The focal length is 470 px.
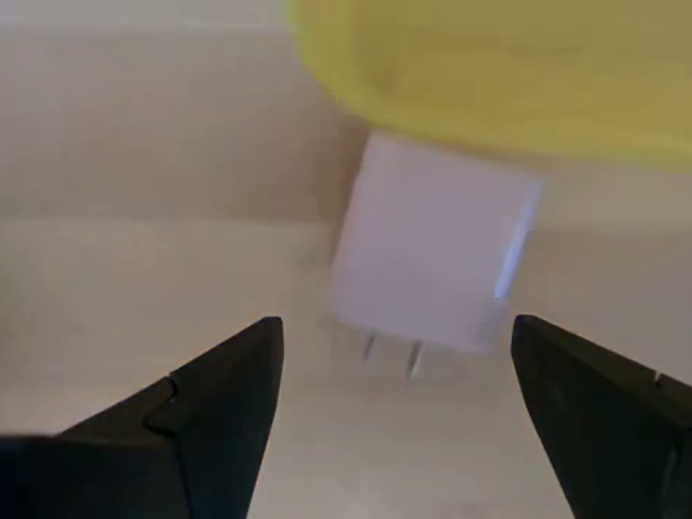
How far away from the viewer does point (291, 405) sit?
0.142m

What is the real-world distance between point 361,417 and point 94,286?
0.282 ft

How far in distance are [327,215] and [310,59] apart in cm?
4.0

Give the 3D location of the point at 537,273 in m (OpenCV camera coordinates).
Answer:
(0.055, 0.004, 0.132)

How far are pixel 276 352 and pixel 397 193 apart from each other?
48 mm

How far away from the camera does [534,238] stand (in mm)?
129

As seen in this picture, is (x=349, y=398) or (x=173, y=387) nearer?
(x=173, y=387)

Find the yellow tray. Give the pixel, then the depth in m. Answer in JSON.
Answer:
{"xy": [549, 65], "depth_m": 0.117}

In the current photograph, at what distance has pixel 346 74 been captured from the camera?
0.118 metres

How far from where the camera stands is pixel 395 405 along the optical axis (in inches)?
5.60

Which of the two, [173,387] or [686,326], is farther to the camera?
[686,326]

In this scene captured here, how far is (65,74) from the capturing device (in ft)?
0.385

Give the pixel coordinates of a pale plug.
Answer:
[433,245]

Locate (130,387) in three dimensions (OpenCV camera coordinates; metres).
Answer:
(-0.064, 0.038, 0.139)

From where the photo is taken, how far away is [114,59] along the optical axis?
0.382 feet

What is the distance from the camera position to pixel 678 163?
0.124m

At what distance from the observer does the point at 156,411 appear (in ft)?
0.209

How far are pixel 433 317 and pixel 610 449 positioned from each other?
0.056 m

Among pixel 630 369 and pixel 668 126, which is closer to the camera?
pixel 630 369
